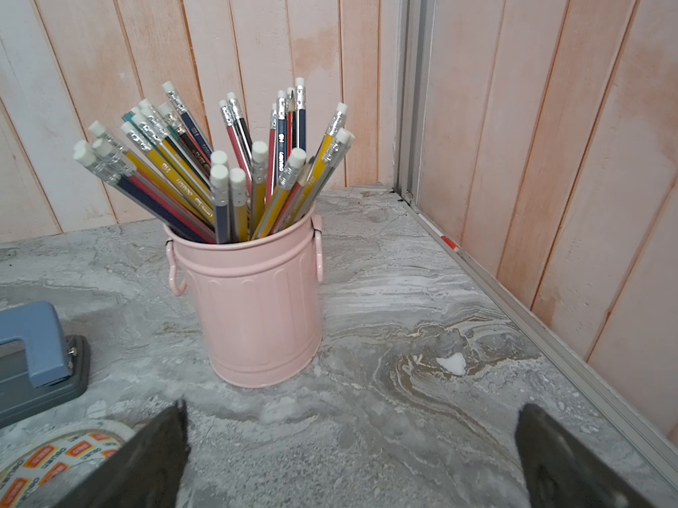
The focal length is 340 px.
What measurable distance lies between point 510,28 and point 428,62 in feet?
0.426

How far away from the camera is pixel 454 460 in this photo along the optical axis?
0.221m

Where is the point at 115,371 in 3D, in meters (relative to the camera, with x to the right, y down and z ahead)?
(-0.175, 0.086, 0.284)

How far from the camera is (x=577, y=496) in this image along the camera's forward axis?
7.1cm

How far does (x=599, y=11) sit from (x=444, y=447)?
0.314 m

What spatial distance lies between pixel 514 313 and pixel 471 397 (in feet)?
0.385

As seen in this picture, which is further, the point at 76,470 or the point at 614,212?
the point at 614,212

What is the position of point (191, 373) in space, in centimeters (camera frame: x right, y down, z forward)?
(-11.4, 8.6, 27.9)

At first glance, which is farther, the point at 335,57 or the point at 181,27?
the point at 335,57

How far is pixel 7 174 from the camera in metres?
0.411

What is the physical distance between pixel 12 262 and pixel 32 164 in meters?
0.115

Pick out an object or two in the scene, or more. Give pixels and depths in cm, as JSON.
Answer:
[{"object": "tape roll", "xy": [38, 469], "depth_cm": 21.5}]

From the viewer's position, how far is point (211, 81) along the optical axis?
409mm

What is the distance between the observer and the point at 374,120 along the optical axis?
0.474m

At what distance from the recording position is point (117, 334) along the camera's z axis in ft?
1.044

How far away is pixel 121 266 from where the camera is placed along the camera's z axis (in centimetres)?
41.0

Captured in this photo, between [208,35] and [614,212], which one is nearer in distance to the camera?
[614,212]

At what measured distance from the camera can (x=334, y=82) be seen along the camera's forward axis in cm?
43.9
